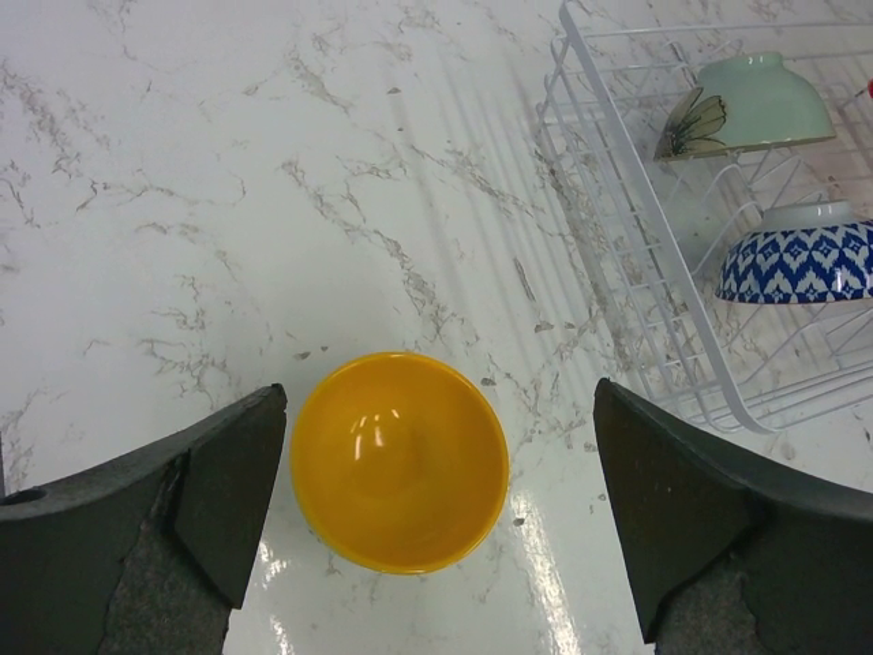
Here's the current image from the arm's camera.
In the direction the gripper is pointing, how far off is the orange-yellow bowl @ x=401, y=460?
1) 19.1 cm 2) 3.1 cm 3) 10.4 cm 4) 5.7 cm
4)
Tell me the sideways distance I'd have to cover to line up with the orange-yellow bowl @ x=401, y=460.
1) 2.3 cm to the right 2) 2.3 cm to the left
2)
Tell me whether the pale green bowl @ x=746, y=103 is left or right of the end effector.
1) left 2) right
2)
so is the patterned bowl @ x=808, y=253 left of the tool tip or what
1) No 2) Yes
1)
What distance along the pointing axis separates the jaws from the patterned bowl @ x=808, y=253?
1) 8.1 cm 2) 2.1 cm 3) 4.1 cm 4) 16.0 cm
4)
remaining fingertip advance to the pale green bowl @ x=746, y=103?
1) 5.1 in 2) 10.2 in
2)
